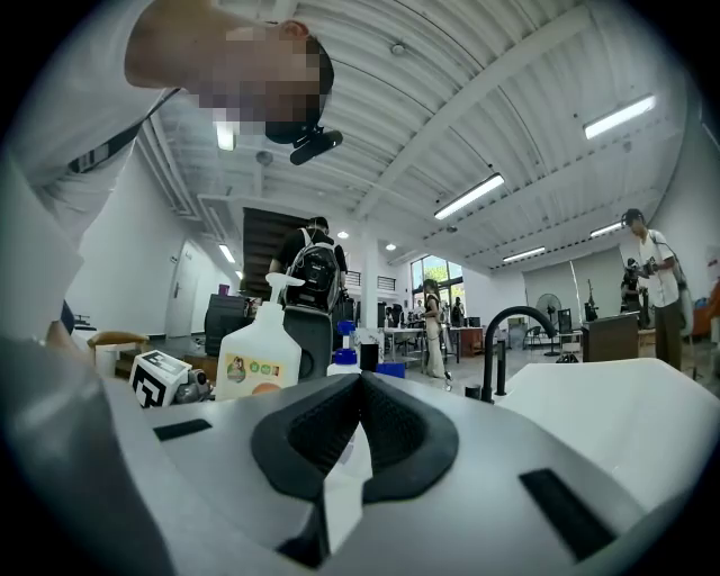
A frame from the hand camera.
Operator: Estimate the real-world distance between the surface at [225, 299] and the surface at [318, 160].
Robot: 2.28 m
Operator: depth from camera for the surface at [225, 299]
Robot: 1.98 m
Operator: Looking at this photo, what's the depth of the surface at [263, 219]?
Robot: 2.79 m
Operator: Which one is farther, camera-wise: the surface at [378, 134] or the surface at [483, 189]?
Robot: the surface at [483, 189]
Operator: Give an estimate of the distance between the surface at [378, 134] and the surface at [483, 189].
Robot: 1.52 m
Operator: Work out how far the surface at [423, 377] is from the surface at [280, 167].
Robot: 3.78 m
